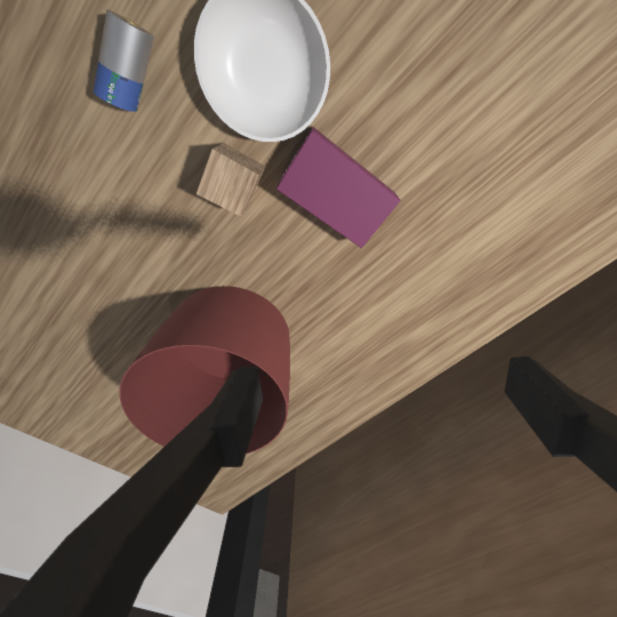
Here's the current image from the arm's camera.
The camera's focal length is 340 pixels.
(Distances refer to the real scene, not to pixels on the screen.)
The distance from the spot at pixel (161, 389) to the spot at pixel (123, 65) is 0.328 meters.
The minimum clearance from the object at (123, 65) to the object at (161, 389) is 0.186 meters.
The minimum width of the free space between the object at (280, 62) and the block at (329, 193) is 0.004 meters.
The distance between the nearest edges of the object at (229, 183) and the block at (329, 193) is 0.018 meters.
